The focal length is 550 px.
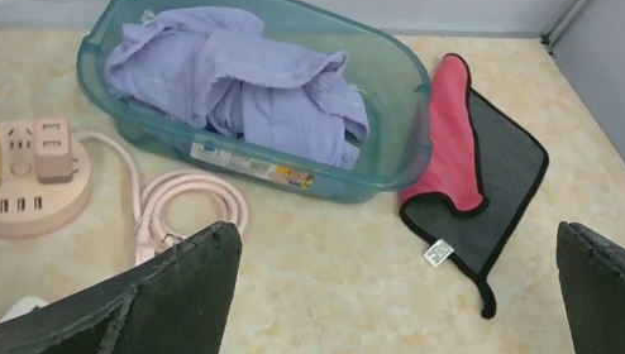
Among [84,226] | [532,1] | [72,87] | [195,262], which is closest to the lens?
[195,262]

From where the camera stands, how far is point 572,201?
738mm

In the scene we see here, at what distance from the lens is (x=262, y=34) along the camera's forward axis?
0.68m

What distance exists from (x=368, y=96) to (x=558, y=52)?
0.53 metres

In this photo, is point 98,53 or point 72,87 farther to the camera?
point 72,87

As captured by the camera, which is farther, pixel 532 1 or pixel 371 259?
pixel 532 1

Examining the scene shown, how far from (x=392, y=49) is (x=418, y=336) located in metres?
0.35

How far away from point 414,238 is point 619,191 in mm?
387

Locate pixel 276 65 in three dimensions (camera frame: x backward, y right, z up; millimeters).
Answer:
(-580, -36, 117)

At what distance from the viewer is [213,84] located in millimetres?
547

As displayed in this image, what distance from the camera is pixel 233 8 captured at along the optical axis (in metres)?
0.68

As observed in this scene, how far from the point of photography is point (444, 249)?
620 millimetres

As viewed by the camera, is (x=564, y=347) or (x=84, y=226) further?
(x=564, y=347)

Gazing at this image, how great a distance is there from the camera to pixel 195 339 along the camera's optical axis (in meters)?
0.12

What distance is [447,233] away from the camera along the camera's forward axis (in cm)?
63.4

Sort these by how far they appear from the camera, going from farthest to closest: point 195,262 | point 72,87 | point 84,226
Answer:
point 72,87, point 84,226, point 195,262

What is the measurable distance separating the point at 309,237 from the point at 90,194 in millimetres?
213

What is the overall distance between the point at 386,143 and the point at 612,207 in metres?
0.38

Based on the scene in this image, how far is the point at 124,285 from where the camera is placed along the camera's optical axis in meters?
0.10

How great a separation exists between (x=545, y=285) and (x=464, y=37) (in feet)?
1.48

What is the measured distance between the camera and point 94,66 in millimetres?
545

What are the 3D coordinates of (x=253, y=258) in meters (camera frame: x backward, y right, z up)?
(-0.560, -0.056, -0.081)

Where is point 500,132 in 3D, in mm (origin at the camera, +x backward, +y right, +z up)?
(-769, 275, 66)
